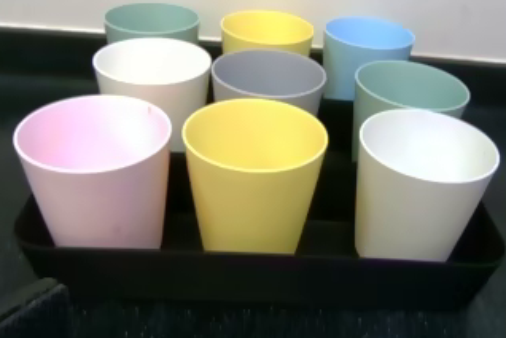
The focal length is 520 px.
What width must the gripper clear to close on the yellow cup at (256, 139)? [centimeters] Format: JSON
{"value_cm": 6.3}
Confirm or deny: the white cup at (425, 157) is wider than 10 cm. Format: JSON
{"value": false}
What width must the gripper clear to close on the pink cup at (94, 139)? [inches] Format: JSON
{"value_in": 2.5}
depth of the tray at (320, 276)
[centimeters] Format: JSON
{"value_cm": 26.5}
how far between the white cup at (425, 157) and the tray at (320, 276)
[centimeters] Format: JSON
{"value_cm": 10.1}
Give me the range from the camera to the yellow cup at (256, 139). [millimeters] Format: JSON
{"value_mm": 301}
